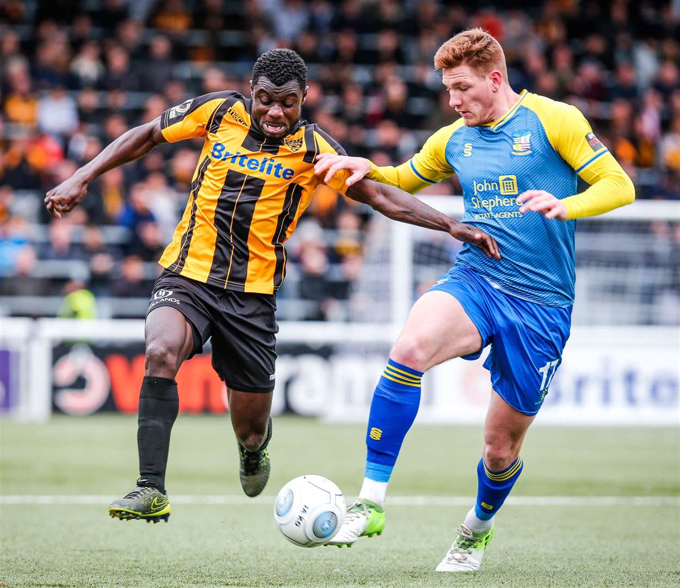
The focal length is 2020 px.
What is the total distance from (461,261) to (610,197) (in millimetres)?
1386

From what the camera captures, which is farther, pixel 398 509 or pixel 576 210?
pixel 398 509

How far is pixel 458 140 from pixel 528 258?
0.89 m

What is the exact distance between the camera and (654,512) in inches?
594

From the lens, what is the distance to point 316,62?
131 feet

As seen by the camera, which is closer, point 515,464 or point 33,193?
point 515,464

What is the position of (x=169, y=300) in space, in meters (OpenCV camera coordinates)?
(-0.93, 0.04, 11.00)

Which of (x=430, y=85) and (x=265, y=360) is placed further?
(x=430, y=85)

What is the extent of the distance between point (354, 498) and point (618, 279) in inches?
539

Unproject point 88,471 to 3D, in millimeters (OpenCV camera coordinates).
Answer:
(-2349, 1658, 18844)

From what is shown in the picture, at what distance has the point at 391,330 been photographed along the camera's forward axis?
2755cm

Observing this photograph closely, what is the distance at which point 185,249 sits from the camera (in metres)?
11.5

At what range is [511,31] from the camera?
4291 centimetres

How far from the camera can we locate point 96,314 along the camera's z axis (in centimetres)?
3144

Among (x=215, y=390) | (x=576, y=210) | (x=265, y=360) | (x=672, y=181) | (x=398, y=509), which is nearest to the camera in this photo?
(x=576, y=210)

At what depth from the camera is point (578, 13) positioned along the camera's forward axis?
4397cm

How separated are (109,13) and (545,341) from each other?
3007 cm

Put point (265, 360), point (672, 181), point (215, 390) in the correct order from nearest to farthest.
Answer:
point (265, 360)
point (215, 390)
point (672, 181)

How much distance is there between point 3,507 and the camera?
575 inches

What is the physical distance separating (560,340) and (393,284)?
706 inches

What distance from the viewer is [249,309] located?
38.3 ft

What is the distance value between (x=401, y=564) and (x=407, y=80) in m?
30.1

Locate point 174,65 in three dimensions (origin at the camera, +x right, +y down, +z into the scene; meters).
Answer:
(-3.18, -4.40, 38.84)
